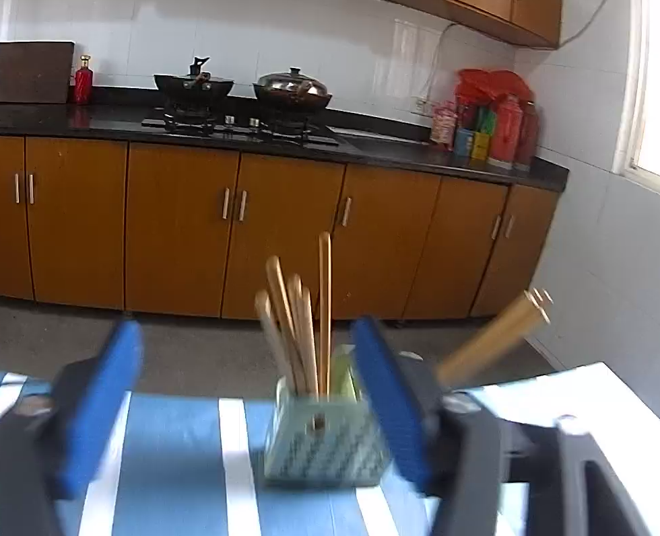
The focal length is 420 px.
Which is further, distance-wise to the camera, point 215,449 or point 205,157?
point 205,157

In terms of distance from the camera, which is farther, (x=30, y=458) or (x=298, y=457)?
(x=298, y=457)

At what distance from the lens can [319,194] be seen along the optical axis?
1426 millimetres

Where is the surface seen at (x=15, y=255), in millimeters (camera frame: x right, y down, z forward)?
(-1135, -18, 1191)

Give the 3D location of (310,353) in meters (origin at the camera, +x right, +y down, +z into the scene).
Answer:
(-0.011, 0.054, 0.259)

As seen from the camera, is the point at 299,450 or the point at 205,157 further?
the point at 205,157

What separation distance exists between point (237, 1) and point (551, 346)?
2159 millimetres

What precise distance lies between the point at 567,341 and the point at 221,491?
6.064ft

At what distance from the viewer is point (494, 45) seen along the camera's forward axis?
1929 millimetres

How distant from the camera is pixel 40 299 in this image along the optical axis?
1302 millimetres

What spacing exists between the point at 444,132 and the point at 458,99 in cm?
19.2

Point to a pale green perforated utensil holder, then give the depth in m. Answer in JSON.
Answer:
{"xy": [322, 440], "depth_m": 0.333}

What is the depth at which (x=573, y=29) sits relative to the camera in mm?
1545

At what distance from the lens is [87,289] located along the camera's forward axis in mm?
1340

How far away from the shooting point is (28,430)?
2.53 inches

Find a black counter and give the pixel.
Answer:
(115, 117)

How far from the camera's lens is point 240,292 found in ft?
4.99

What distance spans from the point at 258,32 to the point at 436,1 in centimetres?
81.7

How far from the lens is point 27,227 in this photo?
1163mm
